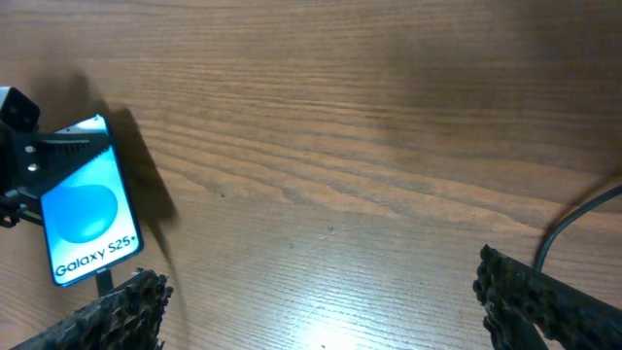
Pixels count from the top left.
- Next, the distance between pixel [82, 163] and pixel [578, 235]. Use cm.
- around 40.9 cm
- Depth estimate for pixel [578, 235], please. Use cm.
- around 21.3 cm
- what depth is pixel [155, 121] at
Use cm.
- around 33.9 cm
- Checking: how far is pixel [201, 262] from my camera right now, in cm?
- around 30.0 cm
